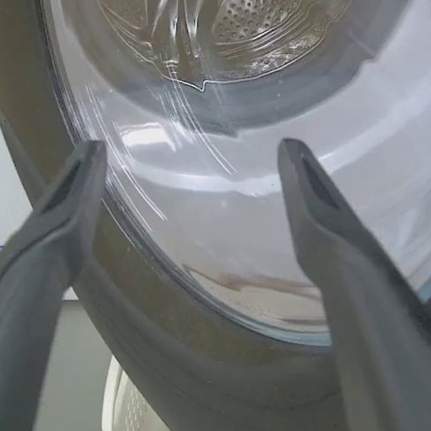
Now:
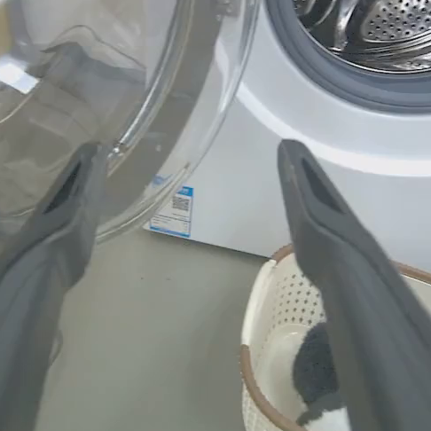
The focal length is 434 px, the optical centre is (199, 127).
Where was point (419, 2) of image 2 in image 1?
[259, 0]
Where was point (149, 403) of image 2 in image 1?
out of view
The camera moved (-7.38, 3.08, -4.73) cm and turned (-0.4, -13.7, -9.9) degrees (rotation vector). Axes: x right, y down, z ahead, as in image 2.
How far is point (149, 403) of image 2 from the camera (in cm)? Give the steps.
Same point in image 1: out of view, so can't triangulate
Depth ≈ 52.3 cm
